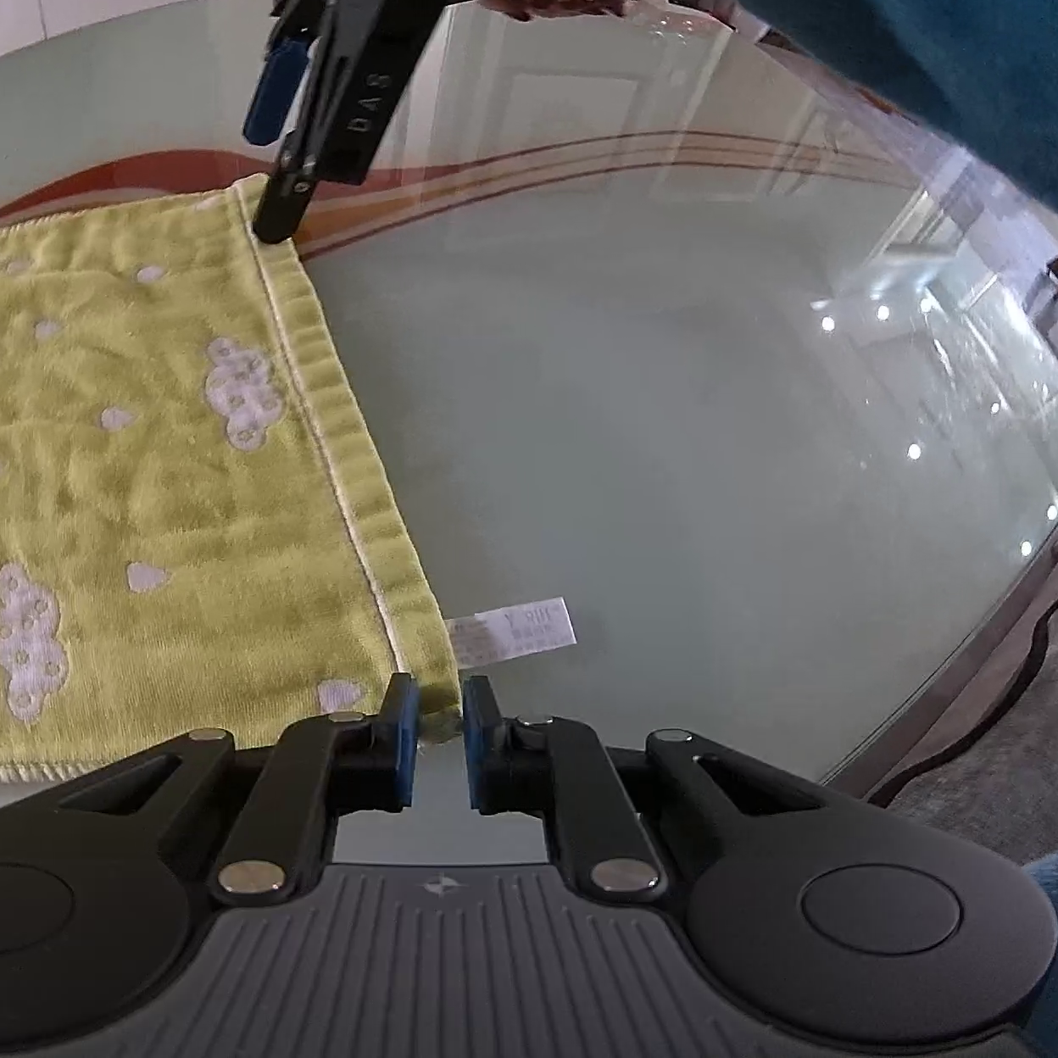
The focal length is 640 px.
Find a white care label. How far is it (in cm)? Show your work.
Location: (530, 627)
Endpoints: (453, 645), (569, 618)
Size in pixels = sqrt((569 - 453)**2 + (645 - 618)**2) = 119 px
Real size ~ 3.7 cm
Distance from the camera = focal length * real size / size in pixels = 640 * 3.7 / 119 = 19.9 cm
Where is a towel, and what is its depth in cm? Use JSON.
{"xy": [74, 497], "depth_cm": 18.2}
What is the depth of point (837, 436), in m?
0.241
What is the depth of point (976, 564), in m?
0.228
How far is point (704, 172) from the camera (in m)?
0.316
